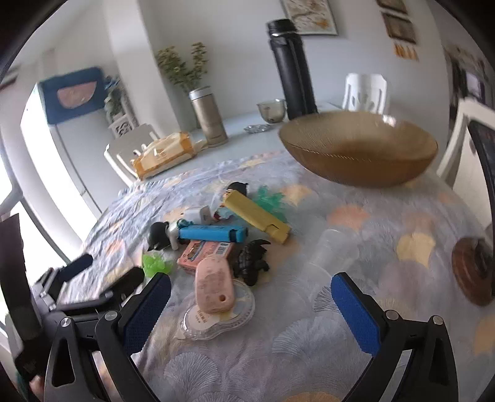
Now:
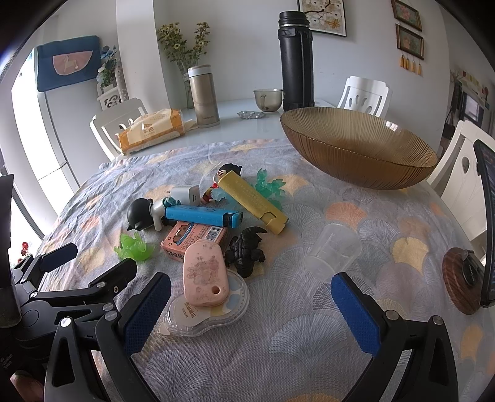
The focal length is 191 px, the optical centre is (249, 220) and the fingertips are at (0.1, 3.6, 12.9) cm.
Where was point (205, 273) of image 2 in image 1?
[213, 284]
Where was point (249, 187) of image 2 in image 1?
[252, 204]
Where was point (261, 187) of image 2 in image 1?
[262, 202]
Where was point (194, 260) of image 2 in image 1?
[204, 273]
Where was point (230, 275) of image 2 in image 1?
[236, 284]
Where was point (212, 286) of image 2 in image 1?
[220, 295]
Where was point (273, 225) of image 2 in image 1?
[276, 236]
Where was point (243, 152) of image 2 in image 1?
[251, 168]
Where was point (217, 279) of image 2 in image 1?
[224, 289]
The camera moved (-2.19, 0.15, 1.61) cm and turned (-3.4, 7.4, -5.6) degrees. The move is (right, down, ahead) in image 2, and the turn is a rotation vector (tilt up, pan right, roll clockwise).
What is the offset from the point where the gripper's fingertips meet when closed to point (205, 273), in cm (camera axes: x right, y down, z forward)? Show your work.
Match in image 1: (213, 284)
Lens distortion: small
Without the rotation = (213, 284) rotated by (3.4, -7.4, 5.6) degrees = (182, 269)
Shift in x = 182 - 205 = -23 px
Pixels from centre = 182 - 249 = -67 px
Depth = (focal length × move right - pixels from centre × move ahead) / shift = (191 × (-2.19) - (-67) × 1.61) / (-23) = (-418.29 - (-107.87)) / (-23) = -310.42 / (-23) = 13.5 cm
Right of the camera ≈ -3.2 cm
Down from the camera ≈ 4.0 cm
From the fingertips = (right, down, depth) - fingertips = (-3.2, 4.0, 13.5) - (0.1, 3.6, 12.9) = (-3.3, 0.4, 0.6) cm
Between the fingers? maybe
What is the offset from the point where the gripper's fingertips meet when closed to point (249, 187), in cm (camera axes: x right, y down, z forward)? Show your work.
Match in image 1: (252, 204)
Lens distortion: small
Without the rotation = (252, 204) rotated by (3.4, -7.4, 5.6) degrees = (229, 192)
Shift in x = 229 - 249 = -20 px
Pixels from centre = 229 - 249 = -20 px
Depth = (focal length × move right - pixels from centre × move ahead) / shift = (191 × (-2.19) - (-20) × 1.61) / (-20) = (-418.29 - (-32.2)) / (-20) = -386.09 / (-20) = 19.3 cm
Right of the camera = (x - centre x) × depth / focal length = (249 - 249) × 19.3 / 191 = 0.0 cm
Down from the camera = (y - centre y) × depth / focal length = (187 - 220) × 19.3 / 191 = -3.3 cm
From the fingertips = (right, down, depth) - fingertips = (0.0, -3.3, 19.3) - (0.1, 3.6, 12.9) = (-0.1, -6.9, 6.4) cm
Between the fingers? no
